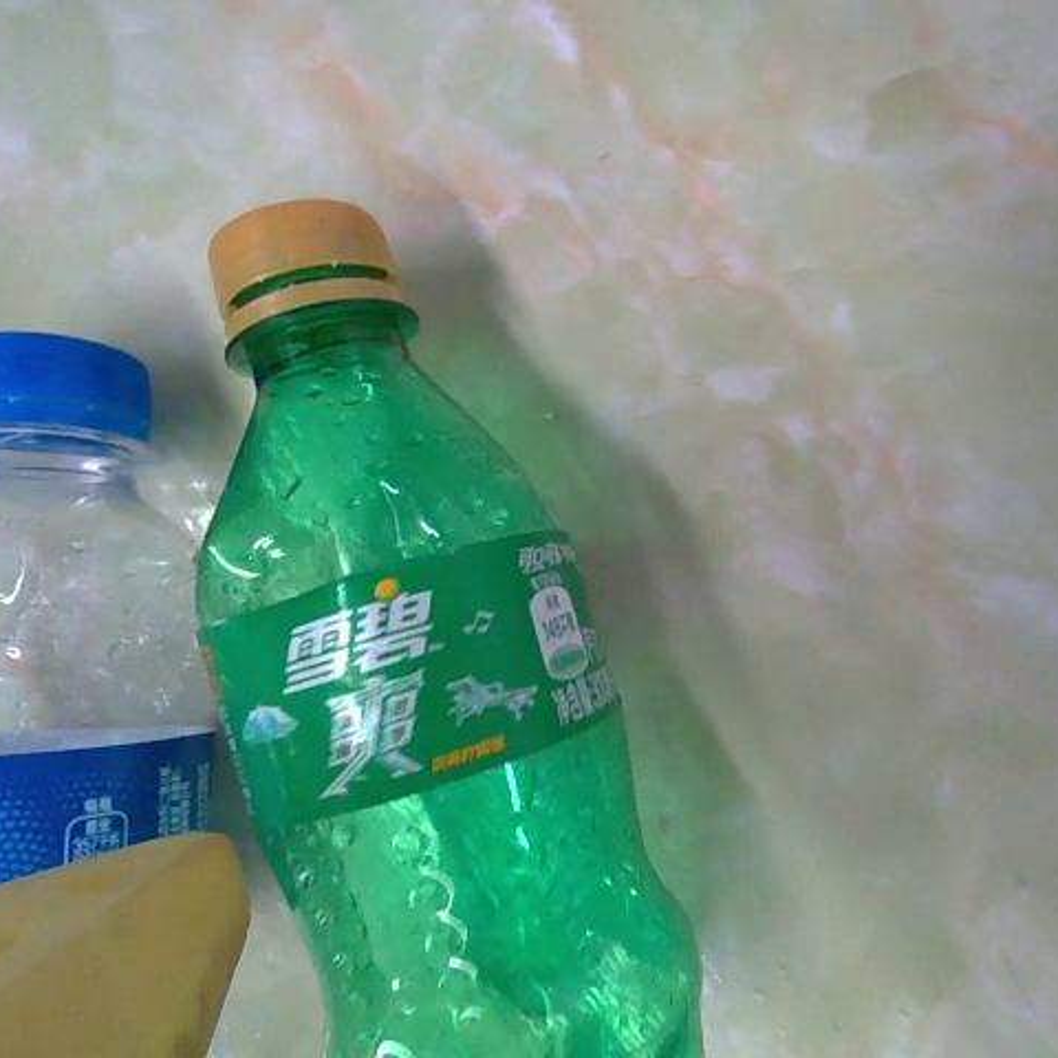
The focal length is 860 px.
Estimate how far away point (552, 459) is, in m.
0.175
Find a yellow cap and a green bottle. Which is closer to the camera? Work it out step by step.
Yellow cap: at (278, 241), depth ~ 13.7 cm
Green bottle: at (424, 717), depth ~ 11.7 cm
Depths: 11.7 < 13.7
Closer to the camera: green bottle
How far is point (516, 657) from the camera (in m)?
0.124
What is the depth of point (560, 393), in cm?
17.5
